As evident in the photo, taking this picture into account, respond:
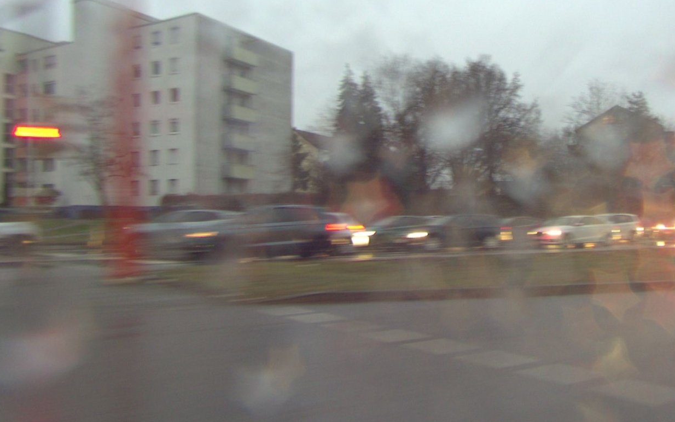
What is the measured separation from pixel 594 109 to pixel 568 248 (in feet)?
120

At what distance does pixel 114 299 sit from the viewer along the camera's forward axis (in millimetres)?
8741

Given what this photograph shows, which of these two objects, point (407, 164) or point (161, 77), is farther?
point (161, 77)

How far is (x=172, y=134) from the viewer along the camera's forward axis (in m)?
53.3

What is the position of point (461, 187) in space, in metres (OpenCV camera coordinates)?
(10.96, -1.99, 46.64)

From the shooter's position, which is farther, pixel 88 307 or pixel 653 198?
pixel 653 198

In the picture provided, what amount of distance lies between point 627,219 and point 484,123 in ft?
61.7

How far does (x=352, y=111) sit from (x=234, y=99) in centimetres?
1963

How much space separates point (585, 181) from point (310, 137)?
29.9 meters

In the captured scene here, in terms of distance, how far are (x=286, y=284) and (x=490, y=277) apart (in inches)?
145

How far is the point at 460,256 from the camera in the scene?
1446 cm

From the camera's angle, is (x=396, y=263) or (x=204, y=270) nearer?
(x=204, y=270)

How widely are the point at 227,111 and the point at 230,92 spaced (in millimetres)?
2660

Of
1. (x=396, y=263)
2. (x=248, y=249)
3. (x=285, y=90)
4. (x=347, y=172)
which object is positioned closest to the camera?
(x=248, y=249)

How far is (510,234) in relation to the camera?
25.7 m

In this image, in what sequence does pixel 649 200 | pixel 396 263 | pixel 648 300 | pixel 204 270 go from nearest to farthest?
1. pixel 648 300
2. pixel 204 270
3. pixel 396 263
4. pixel 649 200

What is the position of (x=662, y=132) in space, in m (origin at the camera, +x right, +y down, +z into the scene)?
(36.43, -8.51, 56.18)

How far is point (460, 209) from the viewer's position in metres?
42.8

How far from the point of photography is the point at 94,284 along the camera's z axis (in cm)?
1045

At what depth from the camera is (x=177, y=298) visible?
8.69 metres

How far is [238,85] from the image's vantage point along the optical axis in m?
54.5

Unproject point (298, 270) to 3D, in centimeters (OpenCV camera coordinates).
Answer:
(-75, 115, 1104)

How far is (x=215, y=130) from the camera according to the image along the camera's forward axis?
53737 millimetres
